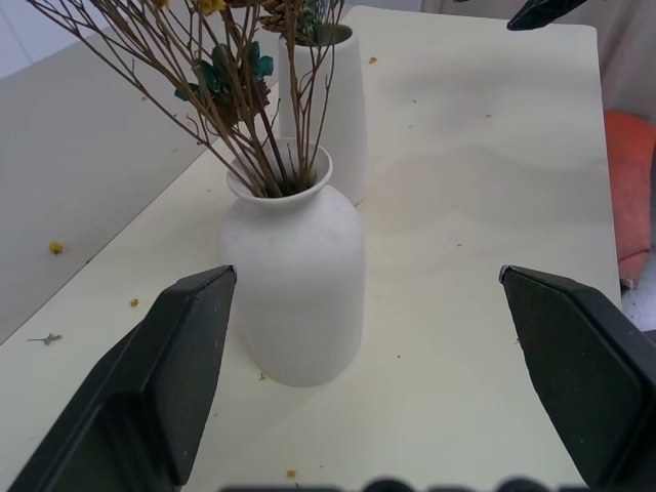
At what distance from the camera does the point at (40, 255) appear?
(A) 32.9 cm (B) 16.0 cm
A
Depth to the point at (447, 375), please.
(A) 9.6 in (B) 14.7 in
A
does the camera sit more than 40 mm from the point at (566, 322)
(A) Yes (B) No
A
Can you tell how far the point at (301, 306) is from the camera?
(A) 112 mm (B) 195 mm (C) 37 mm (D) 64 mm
B
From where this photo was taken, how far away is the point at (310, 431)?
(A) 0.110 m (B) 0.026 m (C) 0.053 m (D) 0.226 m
D
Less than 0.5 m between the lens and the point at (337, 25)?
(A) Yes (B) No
A
